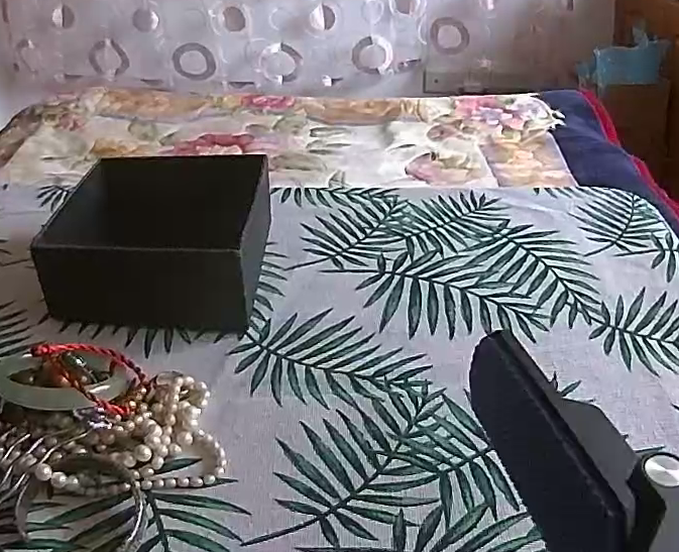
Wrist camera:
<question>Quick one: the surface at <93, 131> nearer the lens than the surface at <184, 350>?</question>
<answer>no</answer>
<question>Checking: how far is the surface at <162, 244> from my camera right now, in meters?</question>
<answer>Somewhere near 0.43 metres.</answer>
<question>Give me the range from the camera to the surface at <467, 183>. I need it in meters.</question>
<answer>Somewhere near 1.14 metres.</answer>
